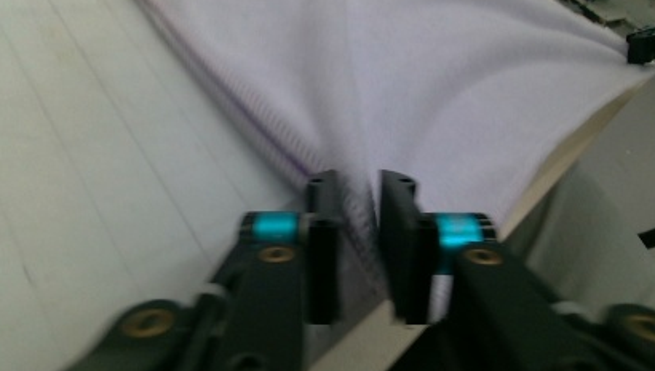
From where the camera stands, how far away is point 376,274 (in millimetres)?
99

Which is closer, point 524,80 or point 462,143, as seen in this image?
point 462,143

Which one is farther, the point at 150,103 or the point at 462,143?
the point at 462,143

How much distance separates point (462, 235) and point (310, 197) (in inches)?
1.50

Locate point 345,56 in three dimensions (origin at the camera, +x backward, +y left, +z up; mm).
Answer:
(-171, -9, 64)

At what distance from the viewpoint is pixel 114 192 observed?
10.8 centimetres

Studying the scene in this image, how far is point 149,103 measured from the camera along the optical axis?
0.13 meters

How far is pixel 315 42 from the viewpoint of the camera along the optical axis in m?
0.17

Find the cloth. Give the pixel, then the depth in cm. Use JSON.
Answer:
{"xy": [433, 80], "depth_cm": 19.4}

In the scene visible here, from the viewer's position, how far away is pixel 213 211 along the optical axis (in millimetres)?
116

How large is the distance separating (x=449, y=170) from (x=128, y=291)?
136 mm

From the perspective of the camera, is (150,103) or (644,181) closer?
(150,103)

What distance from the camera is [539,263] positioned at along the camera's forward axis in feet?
0.98

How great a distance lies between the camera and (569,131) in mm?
212

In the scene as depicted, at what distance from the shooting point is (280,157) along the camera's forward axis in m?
0.12

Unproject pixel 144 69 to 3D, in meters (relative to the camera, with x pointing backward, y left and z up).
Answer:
(-0.141, 0.075, 0.048)

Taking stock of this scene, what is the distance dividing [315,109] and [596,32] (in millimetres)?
308

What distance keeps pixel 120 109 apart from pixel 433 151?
0.439 ft
